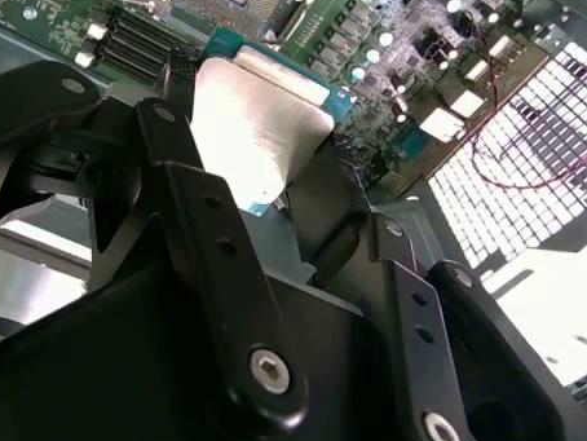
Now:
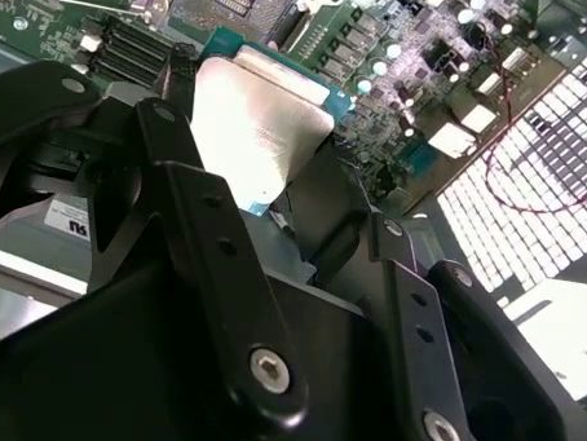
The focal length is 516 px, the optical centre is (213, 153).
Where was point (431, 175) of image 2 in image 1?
[422, 159]
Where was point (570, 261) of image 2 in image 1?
[550, 233]
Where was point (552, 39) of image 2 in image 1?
[537, 27]
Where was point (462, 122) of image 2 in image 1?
[451, 107]
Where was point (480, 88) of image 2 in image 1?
[468, 75]
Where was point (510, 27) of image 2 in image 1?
[496, 16]
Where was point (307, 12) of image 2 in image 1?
[303, 2]
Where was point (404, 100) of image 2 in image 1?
[396, 87]
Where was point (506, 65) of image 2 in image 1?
[493, 52]
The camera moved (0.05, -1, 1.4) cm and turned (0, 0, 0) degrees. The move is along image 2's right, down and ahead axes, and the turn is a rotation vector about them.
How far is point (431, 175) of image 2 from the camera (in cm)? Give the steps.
Same point in image 1: (422, 159)
Lens distortion: small
Corrected for the turn = (422, 159) rotated by (0, 0, 0) degrees = (422, 159)
Disparity in y = 159 - 175 = -16 px
Pixels from centre = 159 - 153 = 6 px
Depth = (focal length * move down - pixels from centre * move ahead) / disparity = (516 * (-1) - 6 * 1.4) / (-16) = (-516 - 8.4) / (-16) = -524.4 / (-16) = 32.8 cm
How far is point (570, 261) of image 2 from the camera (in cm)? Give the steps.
Same point in image 1: (550, 233)
Lens distortion: small
Corrected for the turn = (550, 233) rotated by (0, 0, 0) degrees = (550, 233)
Disparity in y = 233 - 261 = -28 px
Pixels from centre = 233 - 153 = 80 px
Depth = (focal length * move down - pixels from centre * move ahead) / disparity = (516 * (-1) - 80 * 1.4) / (-28) = (-516 - 112) / (-28) = -628 / (-28) = 22.4 cm
